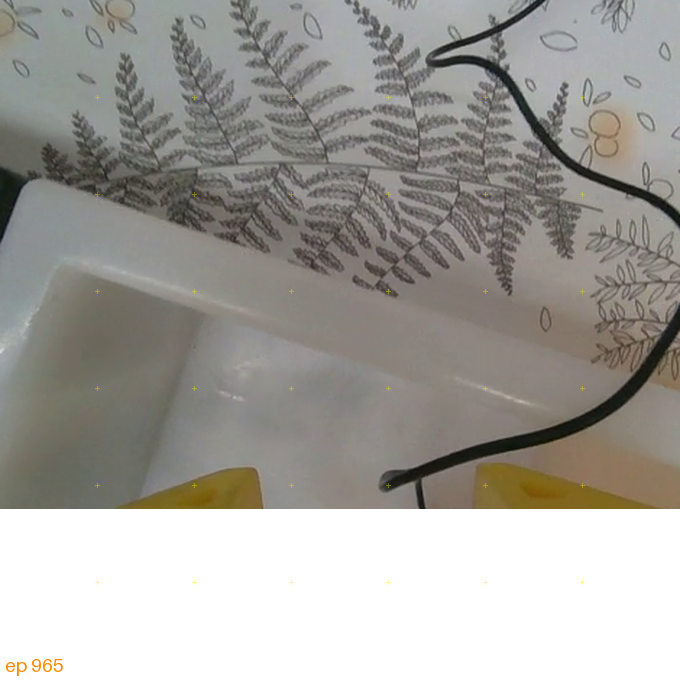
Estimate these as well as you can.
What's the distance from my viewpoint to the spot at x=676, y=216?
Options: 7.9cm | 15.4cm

15.4cm

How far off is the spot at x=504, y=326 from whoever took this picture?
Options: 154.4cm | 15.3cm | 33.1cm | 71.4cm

15.3cm

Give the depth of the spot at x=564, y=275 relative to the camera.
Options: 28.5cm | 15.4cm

15.4cm

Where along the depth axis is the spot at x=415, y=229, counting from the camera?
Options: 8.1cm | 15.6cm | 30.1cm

15.6cm

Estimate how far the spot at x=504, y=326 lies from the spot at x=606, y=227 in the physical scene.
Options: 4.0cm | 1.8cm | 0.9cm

4.0cm

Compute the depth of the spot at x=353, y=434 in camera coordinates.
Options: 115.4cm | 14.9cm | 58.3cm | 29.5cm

14.9cm

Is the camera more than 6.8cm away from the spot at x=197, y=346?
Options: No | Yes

Yes

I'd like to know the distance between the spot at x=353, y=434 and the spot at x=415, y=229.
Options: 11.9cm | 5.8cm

5.8cm

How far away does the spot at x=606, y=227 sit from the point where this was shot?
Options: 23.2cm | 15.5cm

15.5cm

